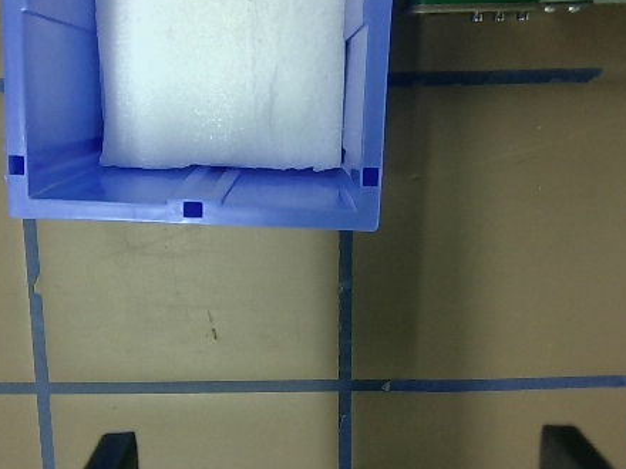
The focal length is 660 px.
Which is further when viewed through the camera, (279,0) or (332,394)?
(332,394)

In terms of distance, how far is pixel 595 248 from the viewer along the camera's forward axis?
1.684 feet

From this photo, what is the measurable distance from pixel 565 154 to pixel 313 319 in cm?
22.7

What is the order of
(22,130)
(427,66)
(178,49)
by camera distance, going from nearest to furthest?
(22,130)
(178,49)
(427,66)

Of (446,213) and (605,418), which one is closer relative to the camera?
(446,213)

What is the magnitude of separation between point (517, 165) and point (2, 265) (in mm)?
400

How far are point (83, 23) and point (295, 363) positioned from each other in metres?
0.29

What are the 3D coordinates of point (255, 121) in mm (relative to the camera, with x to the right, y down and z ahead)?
(-39, -77, 447)

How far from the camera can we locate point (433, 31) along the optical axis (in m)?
0.47

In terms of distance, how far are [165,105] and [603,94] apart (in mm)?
317

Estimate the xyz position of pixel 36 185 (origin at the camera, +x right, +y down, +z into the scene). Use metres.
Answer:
(-0.153, -0.027, 0.358)

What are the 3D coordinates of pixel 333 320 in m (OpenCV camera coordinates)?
(0.016, 0.067, 0.519)

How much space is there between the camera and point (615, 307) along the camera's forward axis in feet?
1.72

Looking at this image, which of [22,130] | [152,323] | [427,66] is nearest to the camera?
[22,130]

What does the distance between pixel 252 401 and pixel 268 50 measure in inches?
10.85

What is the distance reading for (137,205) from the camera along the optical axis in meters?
0.35

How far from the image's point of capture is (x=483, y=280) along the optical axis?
20.32 inches

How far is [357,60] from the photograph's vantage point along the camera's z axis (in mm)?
389

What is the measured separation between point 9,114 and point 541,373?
0.43 meters

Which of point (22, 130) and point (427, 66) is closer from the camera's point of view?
point (22, 130)

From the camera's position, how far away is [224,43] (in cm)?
43.4

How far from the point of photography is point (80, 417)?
53.1 cm

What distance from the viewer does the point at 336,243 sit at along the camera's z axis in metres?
0.51
